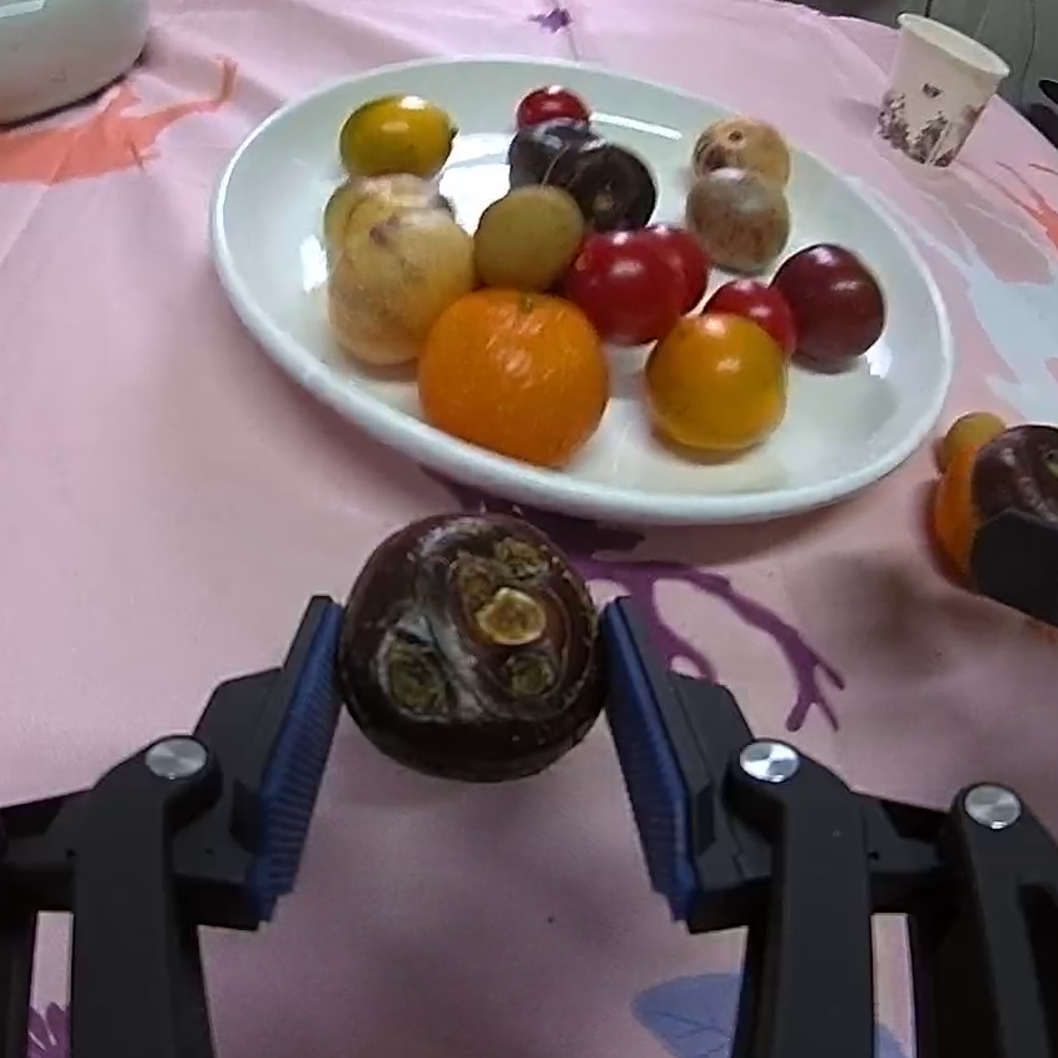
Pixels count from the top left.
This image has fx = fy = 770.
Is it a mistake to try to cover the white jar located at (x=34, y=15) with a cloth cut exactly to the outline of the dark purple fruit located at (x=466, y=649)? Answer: yes
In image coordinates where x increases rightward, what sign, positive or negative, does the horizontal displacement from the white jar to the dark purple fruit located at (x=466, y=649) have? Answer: positive
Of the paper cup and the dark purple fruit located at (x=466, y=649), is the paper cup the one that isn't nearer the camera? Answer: yes
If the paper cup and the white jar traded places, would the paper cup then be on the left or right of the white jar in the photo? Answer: left
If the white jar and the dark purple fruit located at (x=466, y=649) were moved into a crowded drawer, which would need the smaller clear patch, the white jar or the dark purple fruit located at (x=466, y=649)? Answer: the dark purple fruit
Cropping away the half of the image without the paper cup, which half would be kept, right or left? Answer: right
